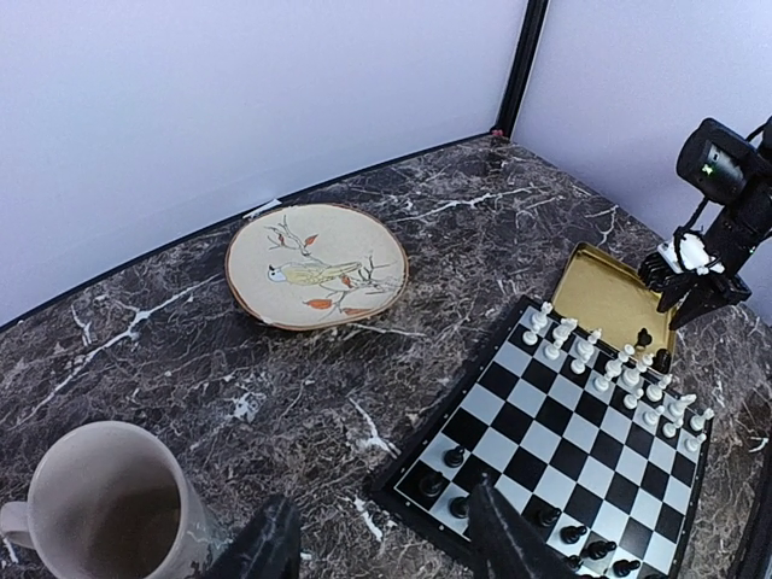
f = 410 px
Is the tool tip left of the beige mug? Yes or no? no
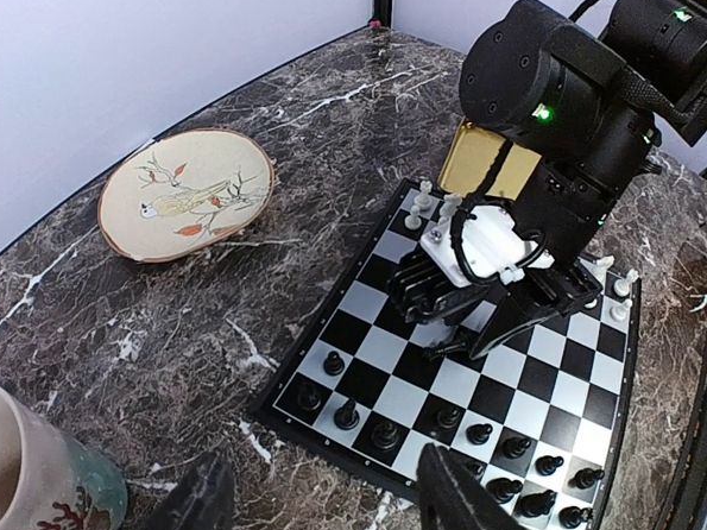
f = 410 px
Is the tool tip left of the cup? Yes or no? no
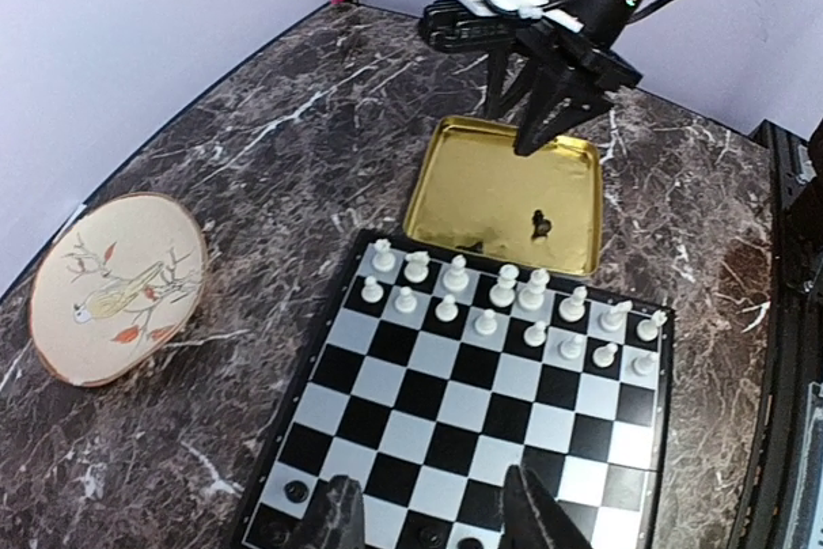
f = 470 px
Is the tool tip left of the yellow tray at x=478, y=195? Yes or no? yes
